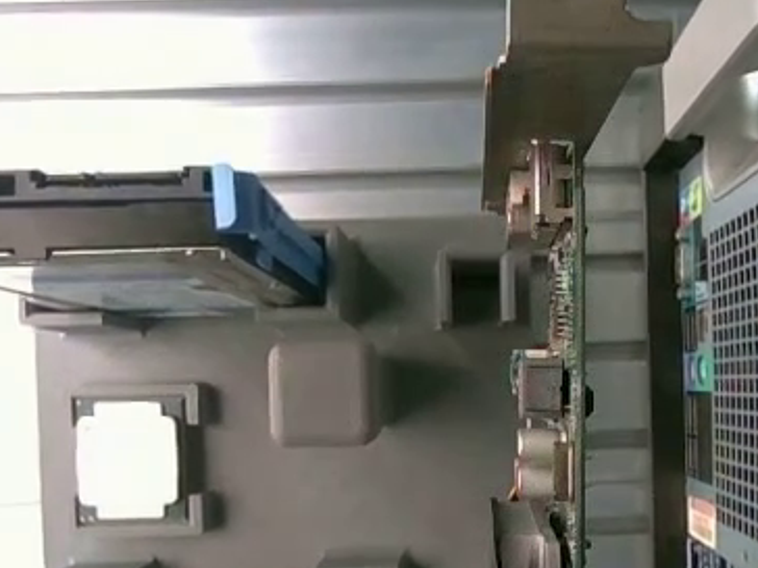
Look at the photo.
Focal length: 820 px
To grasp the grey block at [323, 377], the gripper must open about 0.030 metres.
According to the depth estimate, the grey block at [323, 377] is 0.227 metres from the camera.
